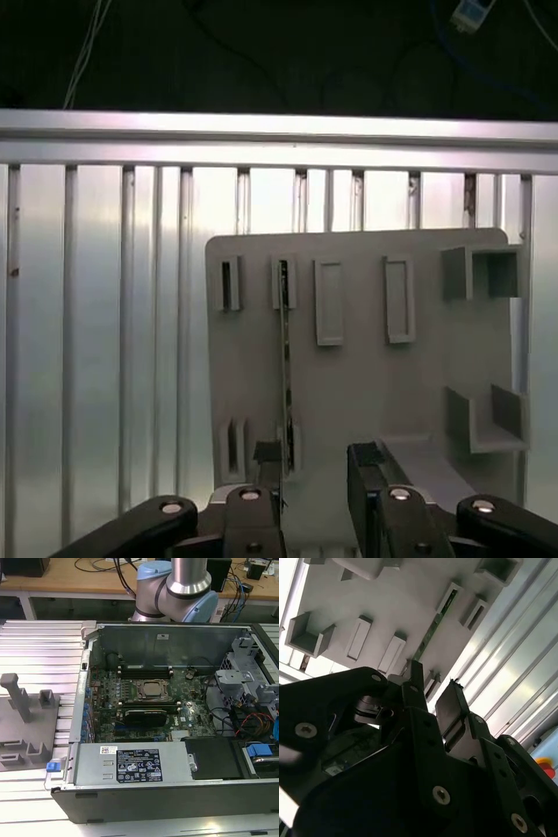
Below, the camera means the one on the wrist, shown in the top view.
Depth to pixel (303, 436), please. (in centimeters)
I'd estimate 31.2 cm.
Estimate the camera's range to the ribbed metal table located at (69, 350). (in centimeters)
About 32.2 cm from the camera.
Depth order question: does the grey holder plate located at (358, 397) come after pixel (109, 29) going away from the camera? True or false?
false
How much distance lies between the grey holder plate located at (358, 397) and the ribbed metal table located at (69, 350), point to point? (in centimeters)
Best guess: 20.4 cm.
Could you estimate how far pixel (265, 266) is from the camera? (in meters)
That's 0.312 m.
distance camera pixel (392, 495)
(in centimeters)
Roughly 10.8 cm.
